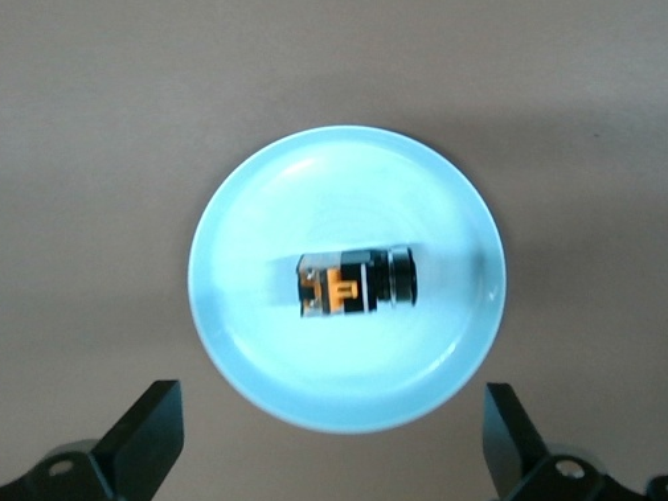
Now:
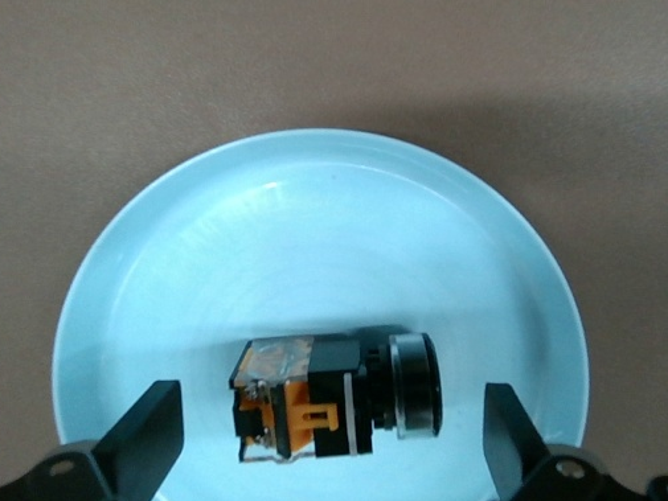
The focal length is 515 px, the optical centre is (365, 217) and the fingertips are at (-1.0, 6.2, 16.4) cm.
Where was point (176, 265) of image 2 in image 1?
[259, 207]
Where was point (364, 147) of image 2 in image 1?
[374, 137]
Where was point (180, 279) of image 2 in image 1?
[262, 215]
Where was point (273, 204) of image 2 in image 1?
[317, 171]
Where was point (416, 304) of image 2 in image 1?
[404, 232]
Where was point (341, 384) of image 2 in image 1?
[359, 270]
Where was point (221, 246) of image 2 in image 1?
[286, 196]
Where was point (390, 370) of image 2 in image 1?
[387, 267]
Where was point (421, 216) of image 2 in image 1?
[407, 178]
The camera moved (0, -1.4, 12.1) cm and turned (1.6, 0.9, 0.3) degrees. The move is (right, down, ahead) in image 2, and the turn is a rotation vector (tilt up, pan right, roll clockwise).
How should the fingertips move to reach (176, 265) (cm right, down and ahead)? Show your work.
Same point in image 1: (259, 207)
Lens distortion: small
Corrected for the turn = (259, 207) rotated by (-1.6, -0.9, -0.3) degrees = (251, 222)
Disparity in x = 251 - 176 = 75 px
Pixels from centre = 251 - 365 = -114 px
Depth = (focal length · move right - pixels from centre · move ahead) / disparity = (515 · 0 - (-114) · 12.1) / 75 = (0 - (-1379.4)) / 75 = 1379.4 / 75 = 18.4 cm
Right of the camera = (x - centre x) · depth / focal length = (176 - 365) · 18.4 / 515 = -6.8 cm
Down from the camera = (y - centre y) · depth / focal length = (265 - 217) · 18.4 / 515 = 1.7 cm
From the fingertips = (right, down, depth) - fingertips = (-6.8, 1.7, 18.4) - (-1.0, 6.2, 16.4) = (-5.8, -4.5, 2.0) cm
Between the fingers? no
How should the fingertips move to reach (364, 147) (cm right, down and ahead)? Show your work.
Same point in image 1: (374, 137)
Lens distortion: small
Corrected for the turn = (374, 137) rotated by (-1.6, -0.9, -0.3) degrees = (366, 152)
Disparity in y = 152 - 147 = 5 px, too small to triangulate
Depth ≈ 17.0 cm
Right of the camera = (x - centre x) · depth / focal length = (364 - 365) · 17.0 / 515 = 0.0 cm
Down from the camera = (y - centre y) · depth / focal length = (147 - 217) · 17.0 / 515 = -2.3 cm
From the fingertips = (right, down, depth) - fingertips = (0.0, -2.3, 17.0) - (-1.0, 6.2, 16.4) = (1.0, -8.5, 0.6) cm
Between the fingers? no
